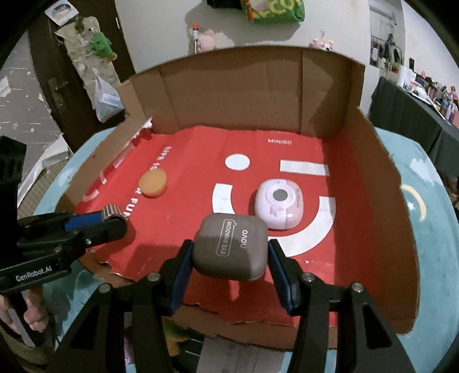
How wide is the eyeshadow case, so I know how far to open the claw?
[1] 27 mm [2] 81 mm [3] 47 mm
3
The eyeshadow case is how far from the camera?
[1] 191 mm [2] 105 mm
2
